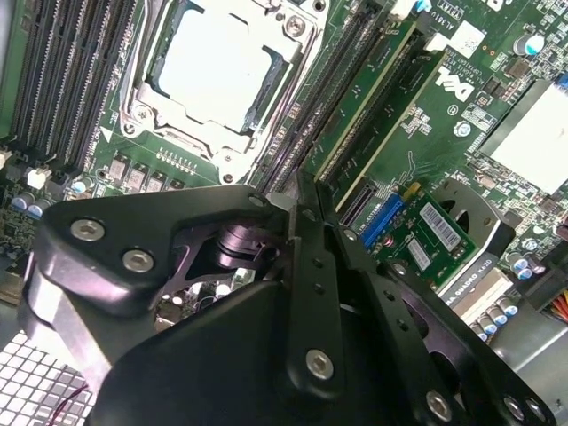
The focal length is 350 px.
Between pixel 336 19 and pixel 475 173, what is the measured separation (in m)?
0.109

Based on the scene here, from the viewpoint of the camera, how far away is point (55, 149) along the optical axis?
18.2 cm

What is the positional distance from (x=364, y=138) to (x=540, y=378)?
17.8cm

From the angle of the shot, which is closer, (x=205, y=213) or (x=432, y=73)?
(x=205, y=213)

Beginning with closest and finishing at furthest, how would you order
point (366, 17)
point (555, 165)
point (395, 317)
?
point (395, 317) < point (366, 17) < point (555, 165)

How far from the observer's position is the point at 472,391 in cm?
8.8

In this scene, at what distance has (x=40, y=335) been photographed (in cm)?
7.7

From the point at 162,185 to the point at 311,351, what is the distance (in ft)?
0.490

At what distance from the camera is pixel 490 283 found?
20.8cm

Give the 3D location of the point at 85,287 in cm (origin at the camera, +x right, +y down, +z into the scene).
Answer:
(-3.8, 1.5, 6.7)

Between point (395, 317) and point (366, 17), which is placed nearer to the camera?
point (395, 317)

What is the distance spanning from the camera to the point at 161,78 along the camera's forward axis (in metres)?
0.163

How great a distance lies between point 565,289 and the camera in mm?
197

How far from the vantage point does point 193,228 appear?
0.306 feet

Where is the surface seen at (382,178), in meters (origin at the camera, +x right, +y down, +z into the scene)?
(0.054, -0.017, 0.192)

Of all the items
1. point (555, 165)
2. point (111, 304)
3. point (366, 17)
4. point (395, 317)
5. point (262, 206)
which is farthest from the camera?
point (555, 165)

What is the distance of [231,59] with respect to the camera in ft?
0.520

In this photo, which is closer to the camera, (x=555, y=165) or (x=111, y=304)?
(x=111, y=304)

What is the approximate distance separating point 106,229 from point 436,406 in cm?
7.5

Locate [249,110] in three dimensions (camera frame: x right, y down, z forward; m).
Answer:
(-0.016, -0.048, 0.170)

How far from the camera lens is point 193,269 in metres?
0.105

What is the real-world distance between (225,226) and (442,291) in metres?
0.091

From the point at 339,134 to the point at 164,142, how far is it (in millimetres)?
90
